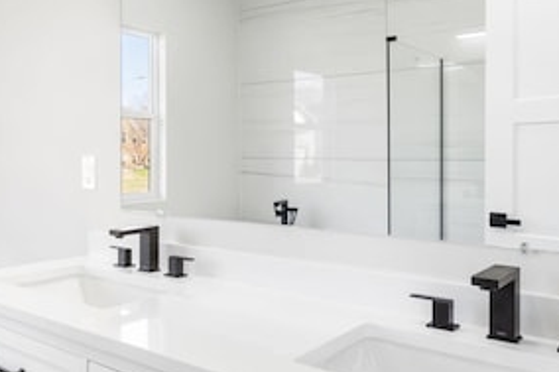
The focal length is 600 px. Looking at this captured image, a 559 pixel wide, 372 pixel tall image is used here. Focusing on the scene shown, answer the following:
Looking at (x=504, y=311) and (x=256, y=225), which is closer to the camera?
(x=504, y=311)

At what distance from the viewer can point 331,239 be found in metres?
1.53

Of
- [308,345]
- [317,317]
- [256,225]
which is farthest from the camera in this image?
[256,225]

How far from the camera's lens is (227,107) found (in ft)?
5.54

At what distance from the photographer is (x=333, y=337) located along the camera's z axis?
1.21 metres

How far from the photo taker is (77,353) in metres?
1.17

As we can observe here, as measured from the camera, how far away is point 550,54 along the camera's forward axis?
1.28 metres

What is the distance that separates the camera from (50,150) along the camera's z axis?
2.09 m

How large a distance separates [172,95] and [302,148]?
469 mm

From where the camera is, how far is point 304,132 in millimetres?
1561

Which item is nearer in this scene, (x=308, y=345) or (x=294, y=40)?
(x=308, y=345)

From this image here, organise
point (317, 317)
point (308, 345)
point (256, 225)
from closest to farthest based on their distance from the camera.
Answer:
point (308, 345) < point (317, 317) < point (256, 225)

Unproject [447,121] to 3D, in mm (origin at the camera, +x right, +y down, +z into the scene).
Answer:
(340, -141, 1365)

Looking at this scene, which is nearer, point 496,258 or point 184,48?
point 496,258

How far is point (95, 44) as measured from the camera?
6.35 ft

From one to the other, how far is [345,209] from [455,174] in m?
0.26

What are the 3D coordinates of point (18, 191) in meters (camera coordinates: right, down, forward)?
(-1.02, 0.03, 2.21)

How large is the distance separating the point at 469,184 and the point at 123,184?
1035mm

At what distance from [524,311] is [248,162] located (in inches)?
28.4

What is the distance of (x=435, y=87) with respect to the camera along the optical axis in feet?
4.50

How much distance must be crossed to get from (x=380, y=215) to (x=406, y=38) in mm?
401

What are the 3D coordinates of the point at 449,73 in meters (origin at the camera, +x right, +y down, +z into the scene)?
(0.34, -0.24, 1.36)

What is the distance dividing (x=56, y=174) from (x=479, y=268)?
143cm
